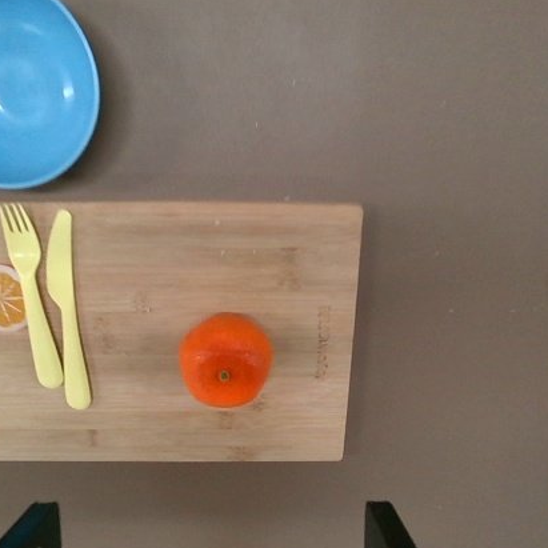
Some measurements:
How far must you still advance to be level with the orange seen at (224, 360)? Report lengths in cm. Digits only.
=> 23.0
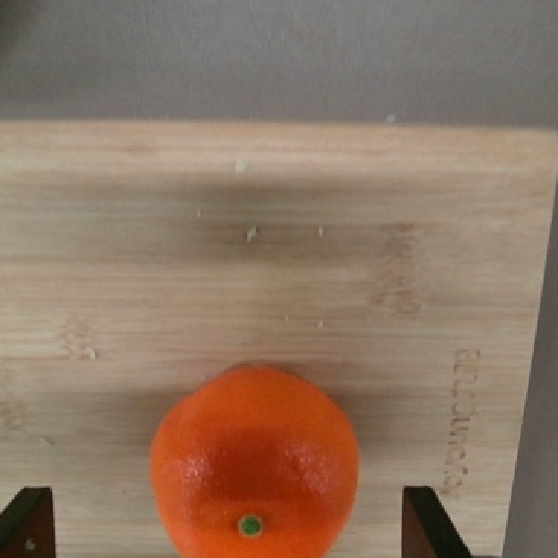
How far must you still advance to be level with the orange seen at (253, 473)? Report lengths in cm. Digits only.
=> 2.4
